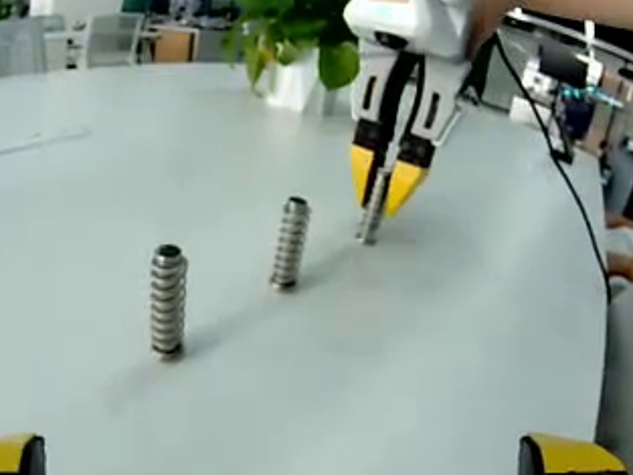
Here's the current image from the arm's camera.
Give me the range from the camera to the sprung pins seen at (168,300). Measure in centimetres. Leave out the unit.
17.5
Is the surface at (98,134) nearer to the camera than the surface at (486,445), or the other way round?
surface at (486,445)
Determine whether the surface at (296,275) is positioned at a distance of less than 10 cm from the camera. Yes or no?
no
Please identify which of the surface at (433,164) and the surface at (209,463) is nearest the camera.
surface at (209,463)
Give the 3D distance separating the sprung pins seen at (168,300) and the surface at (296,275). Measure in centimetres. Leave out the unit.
10.2
